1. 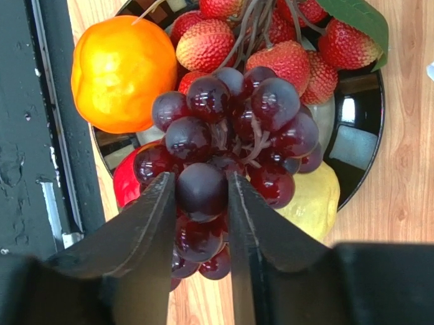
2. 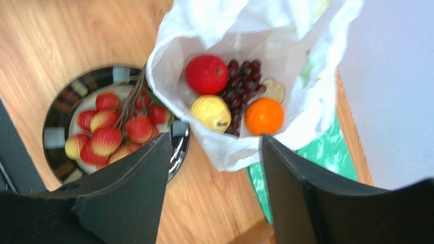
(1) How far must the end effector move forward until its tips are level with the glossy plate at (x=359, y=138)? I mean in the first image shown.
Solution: 10.2 cm
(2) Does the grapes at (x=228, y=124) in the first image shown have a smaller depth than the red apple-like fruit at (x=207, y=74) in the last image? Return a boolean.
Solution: true
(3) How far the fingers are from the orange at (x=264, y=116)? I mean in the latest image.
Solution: 35.8 cm
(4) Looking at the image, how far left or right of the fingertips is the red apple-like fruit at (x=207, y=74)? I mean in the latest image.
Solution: left: 1.7 cm
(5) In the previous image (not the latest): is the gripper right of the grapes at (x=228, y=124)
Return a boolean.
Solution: false
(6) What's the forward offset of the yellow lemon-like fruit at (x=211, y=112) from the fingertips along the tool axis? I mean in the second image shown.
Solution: 17.8 cm
